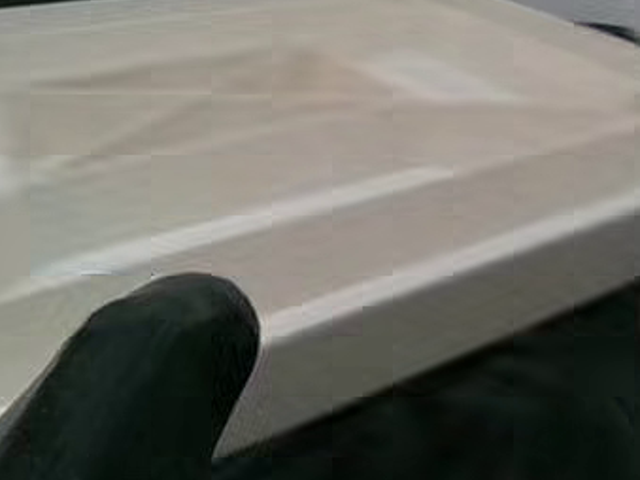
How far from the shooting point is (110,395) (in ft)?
0.228

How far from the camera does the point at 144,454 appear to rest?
6.8 centimetres

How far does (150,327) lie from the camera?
81mm

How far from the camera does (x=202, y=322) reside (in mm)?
87

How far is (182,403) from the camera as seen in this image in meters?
0.077

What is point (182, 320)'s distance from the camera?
0.084 meters
